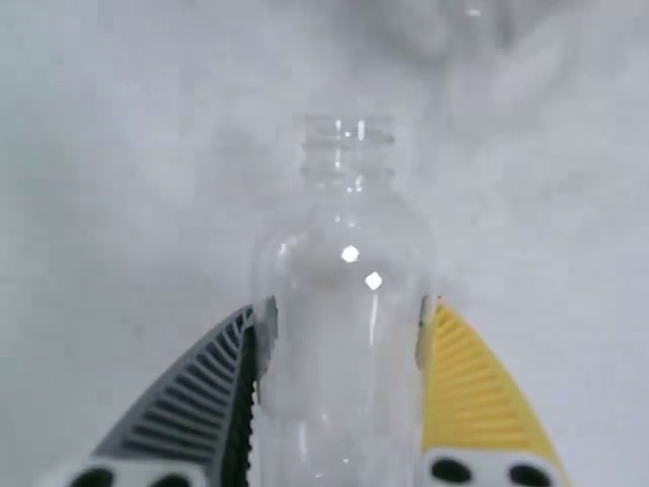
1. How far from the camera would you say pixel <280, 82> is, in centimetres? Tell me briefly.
The distance from the camera to pixel <280, 82> is 15 centimetres.
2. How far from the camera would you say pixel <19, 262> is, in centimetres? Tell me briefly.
The distance from the camera to pixel <19, 262> is 18 centimetres.
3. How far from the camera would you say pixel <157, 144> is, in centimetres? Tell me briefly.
The distance from the camera to pixel <157, 144> is 16 centimetres.
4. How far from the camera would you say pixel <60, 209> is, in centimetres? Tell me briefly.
The distance from the camera to pixel <60, 209> is 17 centimetres.
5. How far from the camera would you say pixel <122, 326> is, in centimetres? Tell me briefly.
The distance from the camera to pixel <122, 326> is 18 centimetres.
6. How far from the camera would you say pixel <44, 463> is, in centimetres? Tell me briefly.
The distance from the camera to pixel <44, 463> is 20 centimetres.
